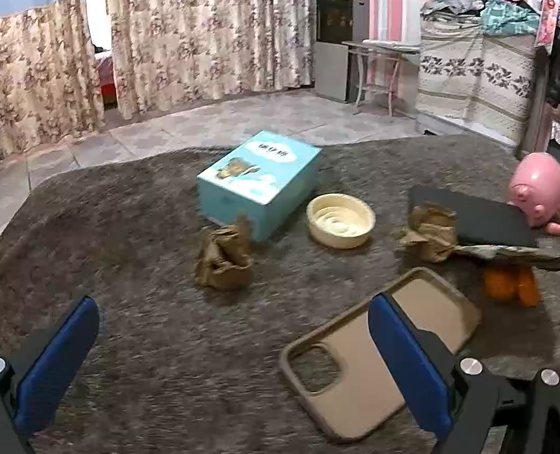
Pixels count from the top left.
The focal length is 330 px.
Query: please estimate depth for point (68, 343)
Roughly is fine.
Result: 8 cm
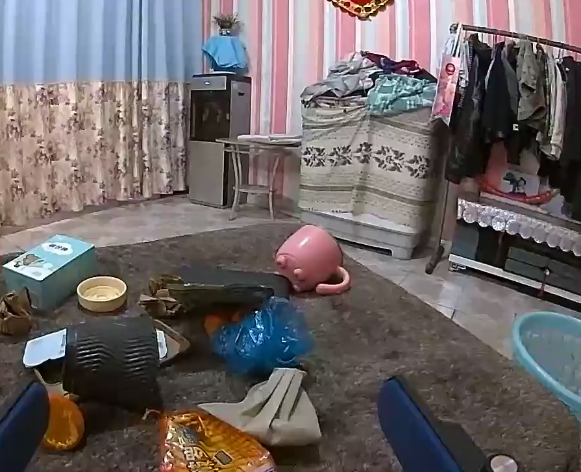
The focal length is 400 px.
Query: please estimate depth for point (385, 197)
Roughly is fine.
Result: 220 cm
